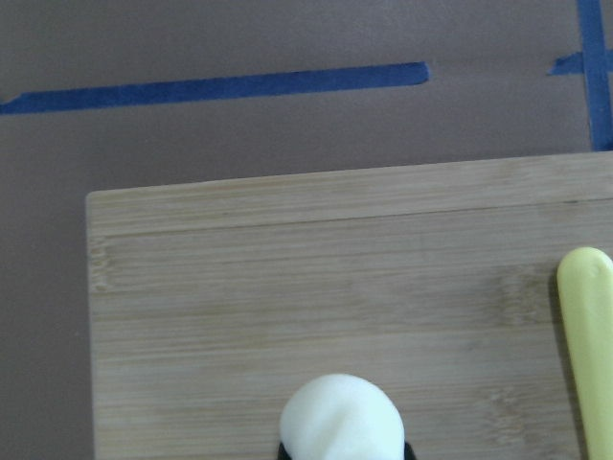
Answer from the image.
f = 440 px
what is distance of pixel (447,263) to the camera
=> 17.3 cm
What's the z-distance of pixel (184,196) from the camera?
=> 18.0 cm
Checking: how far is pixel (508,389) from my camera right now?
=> 16.8 cm
